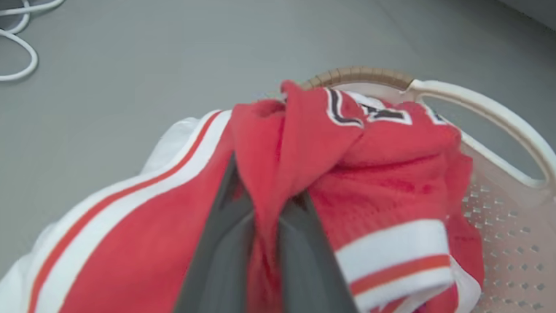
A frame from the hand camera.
Pixel [436, 136] — depth? -> Estimated at 109 millimeters.
Figure out whether pixel [178, 169] or pixel [493, 247] is nearer the camera. -> Pixel [178, 169] is closer to the camera.
Estimate depth: pixel [44, 303]. -> Pixel [44, 303] sits about 101 millimeters away.
Tell me if pixel [120, 196] is beyond 75 millimeters from the camera. Write 1 for yes and 0 for no. -> 1
Looking at this photo, is pixel [137, 216] or pixel [436, 52] farther from where the picture was taken? -> Looks like pixel [436, 52].
